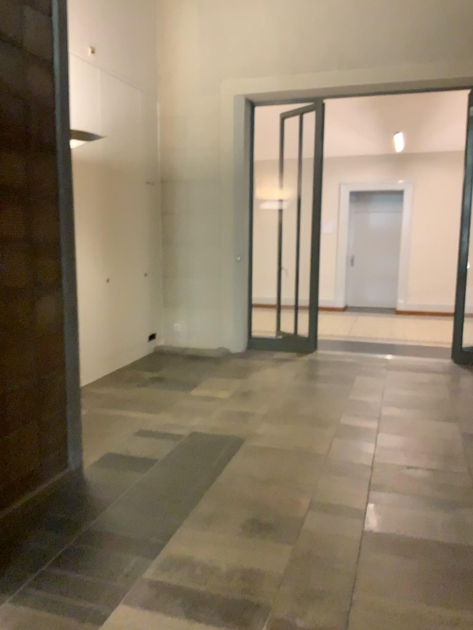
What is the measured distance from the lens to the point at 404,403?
4746 millimetres

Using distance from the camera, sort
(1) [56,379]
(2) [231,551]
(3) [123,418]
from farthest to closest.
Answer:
(3) [123,418], (1) [56,379], (2) [231,551]

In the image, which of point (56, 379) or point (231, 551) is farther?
point (56, 379)

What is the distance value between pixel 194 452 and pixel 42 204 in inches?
75.5

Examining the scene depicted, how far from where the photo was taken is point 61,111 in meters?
3.02

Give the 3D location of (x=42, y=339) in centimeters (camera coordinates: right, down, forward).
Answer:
(-110, 18, 302)

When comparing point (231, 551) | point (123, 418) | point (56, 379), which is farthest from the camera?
point (123, 418)

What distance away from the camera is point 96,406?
457 centimetres

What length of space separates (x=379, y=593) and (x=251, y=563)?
22.5 inches

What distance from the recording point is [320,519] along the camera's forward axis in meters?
2.83

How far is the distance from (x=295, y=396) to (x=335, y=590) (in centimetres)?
271

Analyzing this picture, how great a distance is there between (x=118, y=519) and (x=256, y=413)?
184 cm

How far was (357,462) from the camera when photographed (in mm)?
3535

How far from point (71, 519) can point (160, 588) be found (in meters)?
0.78

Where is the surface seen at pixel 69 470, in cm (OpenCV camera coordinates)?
(-104, 101, 331)

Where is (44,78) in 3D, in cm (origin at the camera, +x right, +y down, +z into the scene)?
(-105, -126, 290)

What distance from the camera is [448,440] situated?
3906 mm

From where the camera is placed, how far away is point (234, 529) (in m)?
2.73

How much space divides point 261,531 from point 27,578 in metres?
1.12

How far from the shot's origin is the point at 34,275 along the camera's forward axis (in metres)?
2.93

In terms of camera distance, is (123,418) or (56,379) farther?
(123,418)

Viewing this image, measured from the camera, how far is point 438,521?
9.24ft
